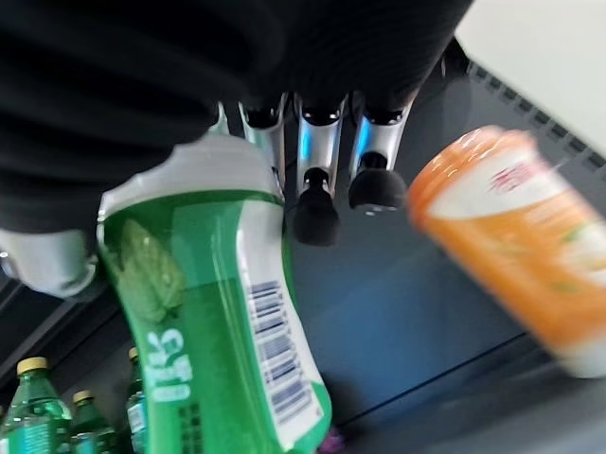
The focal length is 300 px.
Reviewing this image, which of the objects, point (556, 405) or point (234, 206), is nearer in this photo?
point (234, 206)

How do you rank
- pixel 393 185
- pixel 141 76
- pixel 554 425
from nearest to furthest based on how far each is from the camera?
pixel 141 76, pixel 393 185, pixel 554 425

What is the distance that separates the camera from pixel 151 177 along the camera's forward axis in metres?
0.08

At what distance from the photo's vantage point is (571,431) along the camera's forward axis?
0.16 metres

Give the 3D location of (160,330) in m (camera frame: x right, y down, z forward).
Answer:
(-0.033, 0.023, 0.077)

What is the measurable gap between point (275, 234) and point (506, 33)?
0.39 m

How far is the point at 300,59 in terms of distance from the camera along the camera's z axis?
0.203 feet

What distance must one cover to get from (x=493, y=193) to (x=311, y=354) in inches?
9.70

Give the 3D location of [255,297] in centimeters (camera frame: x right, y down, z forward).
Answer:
(-0.9, 1.5, 8.1)

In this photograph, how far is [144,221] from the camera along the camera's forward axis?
7.9 cm

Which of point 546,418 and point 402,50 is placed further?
point 546,418

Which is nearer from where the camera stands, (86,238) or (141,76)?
(141,76)

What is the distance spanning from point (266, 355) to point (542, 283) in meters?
0.16

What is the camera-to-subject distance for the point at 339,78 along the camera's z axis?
0.07 m

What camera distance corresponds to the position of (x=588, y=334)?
0.15 meters

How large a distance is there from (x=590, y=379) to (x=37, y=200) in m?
0.26

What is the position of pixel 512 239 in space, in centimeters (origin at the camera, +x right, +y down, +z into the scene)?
(12.2, -0.1, 16.4)

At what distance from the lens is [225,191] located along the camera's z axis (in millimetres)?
80

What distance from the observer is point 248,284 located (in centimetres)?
8.0

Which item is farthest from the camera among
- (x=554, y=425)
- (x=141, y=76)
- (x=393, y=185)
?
(x=554, y=425)

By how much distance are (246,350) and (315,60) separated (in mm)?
70

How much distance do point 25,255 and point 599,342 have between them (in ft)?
0.77

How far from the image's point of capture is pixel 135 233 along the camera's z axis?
79mm
